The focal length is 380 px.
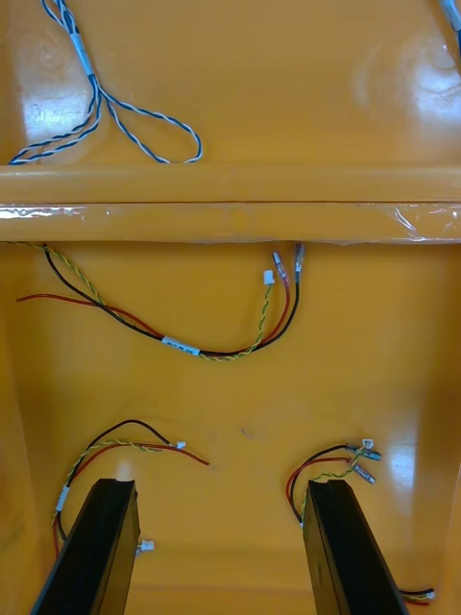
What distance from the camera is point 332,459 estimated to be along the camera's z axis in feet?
0.83

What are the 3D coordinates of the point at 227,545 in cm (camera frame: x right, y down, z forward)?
(0.4, 17.6, 27.8)

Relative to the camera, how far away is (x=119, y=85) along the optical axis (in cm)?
20.1

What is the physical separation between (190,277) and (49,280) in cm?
8.7

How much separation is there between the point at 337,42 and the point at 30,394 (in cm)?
27.7

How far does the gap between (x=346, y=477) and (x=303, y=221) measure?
19.1cm

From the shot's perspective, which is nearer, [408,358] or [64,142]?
[64,142]

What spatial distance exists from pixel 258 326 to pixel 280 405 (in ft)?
0.18

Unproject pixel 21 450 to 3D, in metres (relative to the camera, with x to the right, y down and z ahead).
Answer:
(-0.140, 0.099, 0.261)

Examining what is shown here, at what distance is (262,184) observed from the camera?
152mm

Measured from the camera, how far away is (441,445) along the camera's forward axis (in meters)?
0.25

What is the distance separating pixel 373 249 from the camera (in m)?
0.22

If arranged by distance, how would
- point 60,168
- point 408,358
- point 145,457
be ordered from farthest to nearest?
point 145,457
point 408,358
point 60,168

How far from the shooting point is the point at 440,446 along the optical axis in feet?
0.82

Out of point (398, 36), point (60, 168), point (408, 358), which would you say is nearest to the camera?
point (60, 168)

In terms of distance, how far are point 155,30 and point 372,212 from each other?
148mm

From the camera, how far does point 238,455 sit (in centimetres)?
25.8

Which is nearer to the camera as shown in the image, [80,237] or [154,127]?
[80,237]

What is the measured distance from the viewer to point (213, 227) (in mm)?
156

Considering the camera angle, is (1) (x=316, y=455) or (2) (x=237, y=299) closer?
(2) (x=237, y=299)

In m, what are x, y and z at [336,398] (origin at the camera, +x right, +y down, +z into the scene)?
(0.074, 0.059, 0.243)

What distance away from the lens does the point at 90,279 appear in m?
0.23

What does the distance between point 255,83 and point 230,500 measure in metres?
0.26
